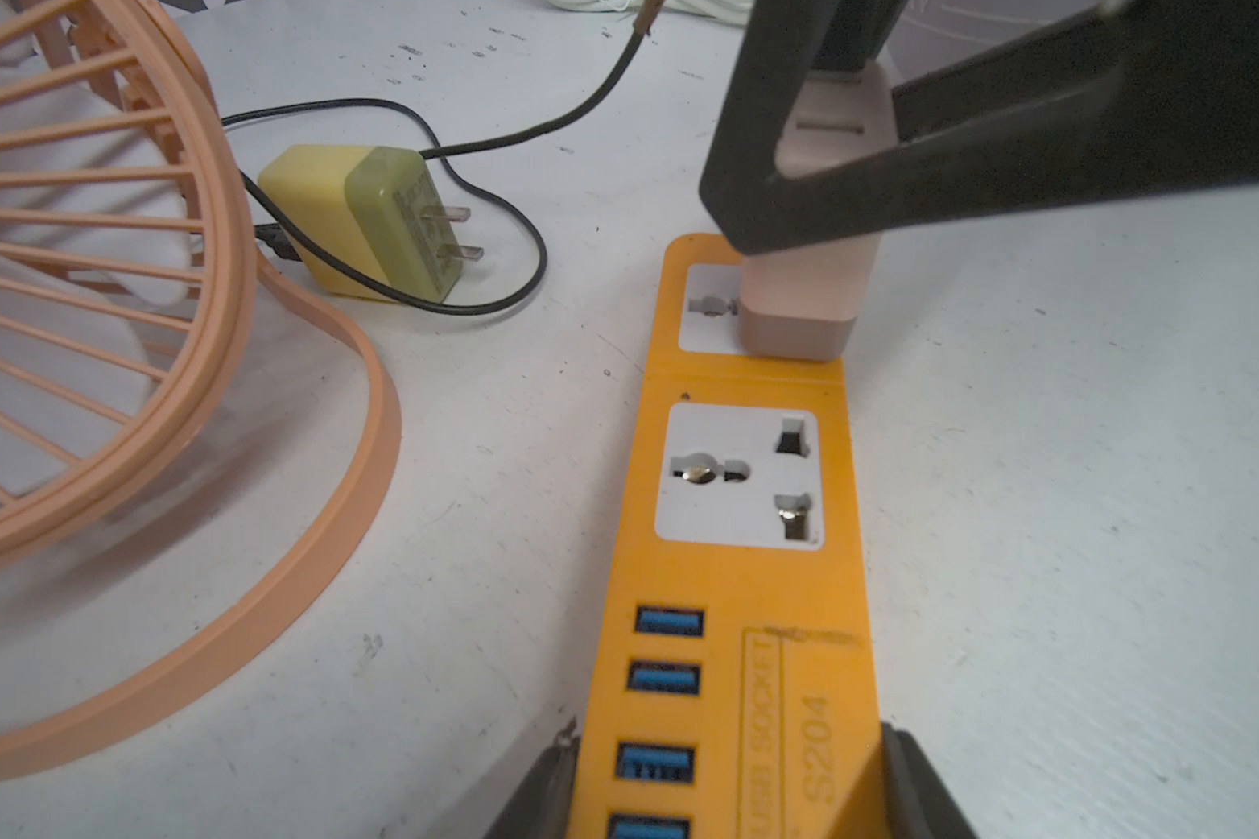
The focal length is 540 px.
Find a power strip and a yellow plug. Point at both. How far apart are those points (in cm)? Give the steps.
Power strip: pixel (732, 770), depth ~ 8.7 cm
Yellow plug: pixel (356, 193), depth ~ 17.3 cm
Offset in the image plane ~ 16.3 cm
Depth offset = 17.3 - 8.7 = 8.6 cm
Total distance = sqrt(offset in the image plane**2 + depth offset**2) = sqrt(16.3**2 + 8.6**2) = 18.4 cm
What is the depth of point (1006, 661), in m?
0.126
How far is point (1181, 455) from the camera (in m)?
0.158
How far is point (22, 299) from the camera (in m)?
0.128
